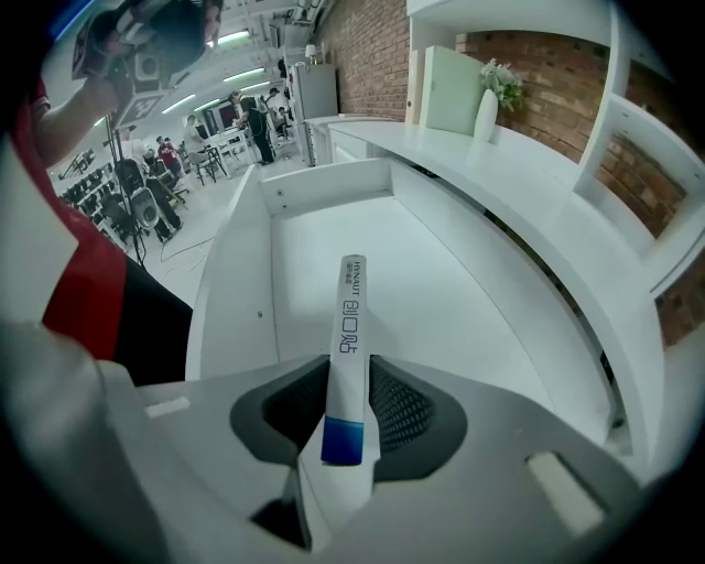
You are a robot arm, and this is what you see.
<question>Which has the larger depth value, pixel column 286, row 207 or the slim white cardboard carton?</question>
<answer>Pixel column 286, row 207.</answer>
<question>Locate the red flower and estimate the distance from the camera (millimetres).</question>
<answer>I don't see a red flower.</answer>
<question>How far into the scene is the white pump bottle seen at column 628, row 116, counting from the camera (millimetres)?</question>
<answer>This photo doesn't show any white pump bottle.</answer>
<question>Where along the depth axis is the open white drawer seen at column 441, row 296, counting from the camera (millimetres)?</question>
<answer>211 millimetres.</answer>
